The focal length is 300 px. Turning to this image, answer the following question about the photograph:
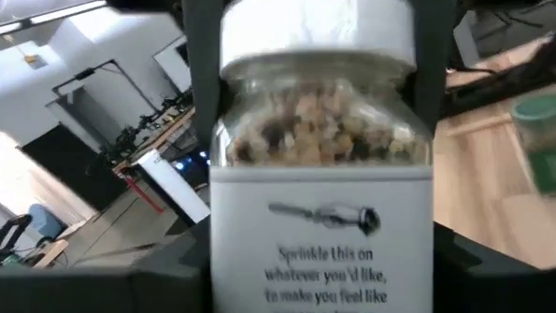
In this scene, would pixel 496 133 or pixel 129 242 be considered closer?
pixel 496 133

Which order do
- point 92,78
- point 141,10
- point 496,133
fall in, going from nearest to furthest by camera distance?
point 141,10 → point 496,133 → point 92,78

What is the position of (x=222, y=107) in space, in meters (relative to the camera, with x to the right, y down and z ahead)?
(-0.013, -0.011, 0.072)

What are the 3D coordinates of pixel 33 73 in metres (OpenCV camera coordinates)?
(-3.311, -1.125, 4.161)

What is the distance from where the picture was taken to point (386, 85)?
0.061m

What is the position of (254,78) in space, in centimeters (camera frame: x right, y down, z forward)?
(-0.5, -1.6, 6.1)

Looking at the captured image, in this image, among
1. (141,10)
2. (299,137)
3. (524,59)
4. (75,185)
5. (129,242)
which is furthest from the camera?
(75,185)

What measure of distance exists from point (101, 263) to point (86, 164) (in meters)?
1.692

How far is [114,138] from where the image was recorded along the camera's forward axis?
3.813 metres

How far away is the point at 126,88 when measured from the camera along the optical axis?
12.487ft

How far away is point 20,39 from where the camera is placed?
159.74 inches

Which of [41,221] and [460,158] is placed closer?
[460,158]

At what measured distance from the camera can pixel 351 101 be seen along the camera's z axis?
0.188 ft

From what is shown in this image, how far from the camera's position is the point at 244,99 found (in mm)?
63

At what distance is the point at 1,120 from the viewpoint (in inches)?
163.59

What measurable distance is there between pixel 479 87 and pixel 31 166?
5452mm

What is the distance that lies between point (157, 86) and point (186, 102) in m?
0.841

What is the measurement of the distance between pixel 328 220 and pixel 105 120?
14.168ft

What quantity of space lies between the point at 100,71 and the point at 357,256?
4340 mm

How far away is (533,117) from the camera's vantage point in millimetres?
280

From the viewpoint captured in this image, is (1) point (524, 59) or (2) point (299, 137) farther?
(1) point (524, 59)

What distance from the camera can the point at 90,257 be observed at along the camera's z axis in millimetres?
3692

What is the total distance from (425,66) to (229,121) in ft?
0.154
